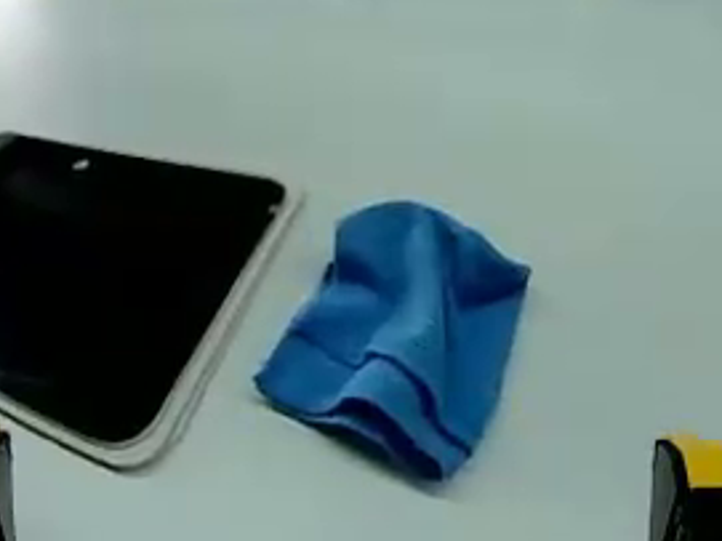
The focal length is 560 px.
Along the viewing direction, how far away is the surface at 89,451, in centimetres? It's about 17.3 centimetres away.
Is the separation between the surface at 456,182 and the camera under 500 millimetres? yes
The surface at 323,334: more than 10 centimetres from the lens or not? yes
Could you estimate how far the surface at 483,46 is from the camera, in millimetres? 432 millimetres, roughly.
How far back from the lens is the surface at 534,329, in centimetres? The depth is 22.3 centimetres.
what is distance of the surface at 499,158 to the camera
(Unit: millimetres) About 310 millimetres from the camera.
